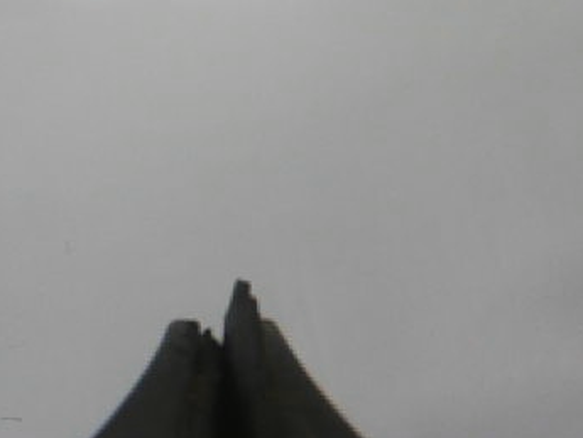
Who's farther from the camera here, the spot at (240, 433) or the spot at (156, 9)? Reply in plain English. That's the spot at (156, 9).
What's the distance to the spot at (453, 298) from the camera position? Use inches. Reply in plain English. It's 15.0 inches away.
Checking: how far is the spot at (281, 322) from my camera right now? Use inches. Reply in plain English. It's 14.1 inches away.
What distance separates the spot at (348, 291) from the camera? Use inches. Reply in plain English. Maybe 14.4 inches.
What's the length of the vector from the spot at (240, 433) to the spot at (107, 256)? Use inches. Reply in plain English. Around 9.4 inches, point to point.
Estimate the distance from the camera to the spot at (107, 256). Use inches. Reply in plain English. Roughly 13.0 inches from the viewpoint.
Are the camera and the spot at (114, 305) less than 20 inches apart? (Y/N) Y
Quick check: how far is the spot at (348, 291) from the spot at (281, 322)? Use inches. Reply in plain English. Best guess: 1.3 inches.
